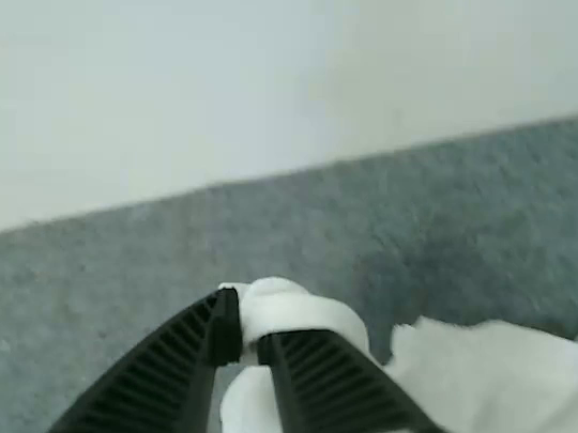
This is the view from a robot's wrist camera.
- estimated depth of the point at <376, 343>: 333 millimeters
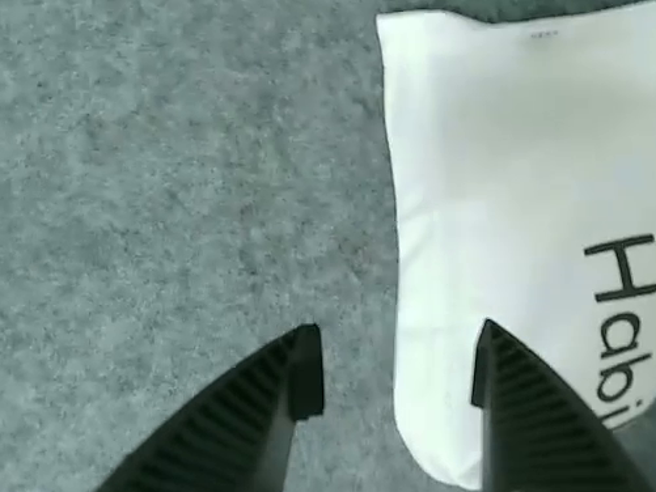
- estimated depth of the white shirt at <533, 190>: 209 millimeters
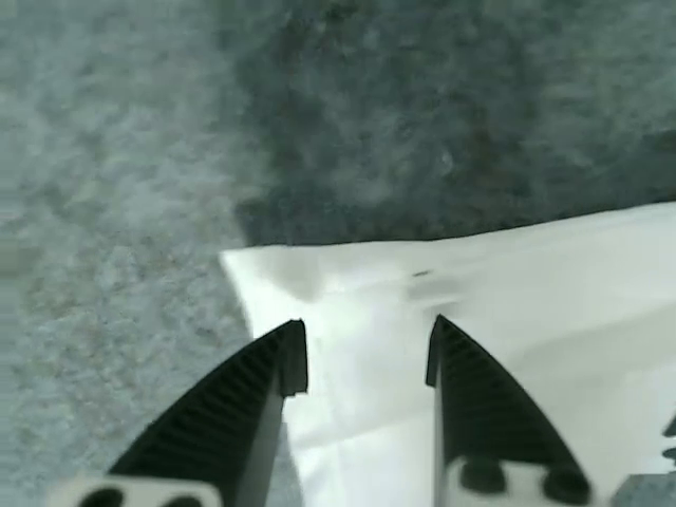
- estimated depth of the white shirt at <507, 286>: 154 millimeters
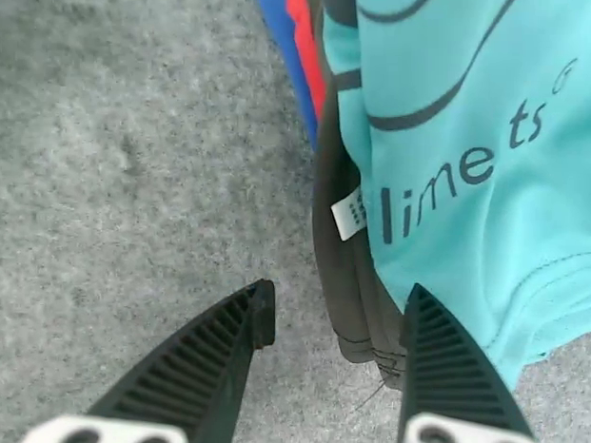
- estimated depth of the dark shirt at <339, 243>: 142 millimeters
